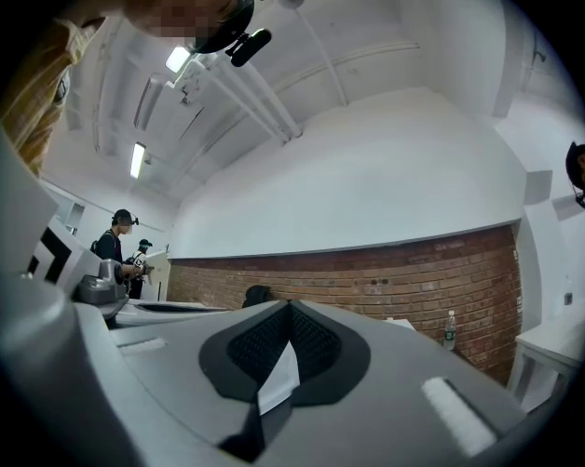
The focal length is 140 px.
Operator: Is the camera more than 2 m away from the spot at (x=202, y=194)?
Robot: Yes
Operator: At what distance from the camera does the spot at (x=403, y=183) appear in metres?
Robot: 0.75 m
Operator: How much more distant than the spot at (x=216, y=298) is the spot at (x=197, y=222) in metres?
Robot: 0.66 m
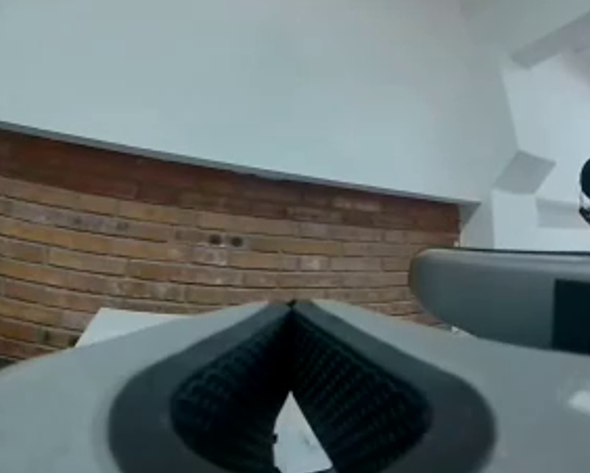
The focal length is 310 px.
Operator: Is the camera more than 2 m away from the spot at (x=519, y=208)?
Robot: No
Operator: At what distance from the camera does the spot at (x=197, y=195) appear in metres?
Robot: 0.98 m
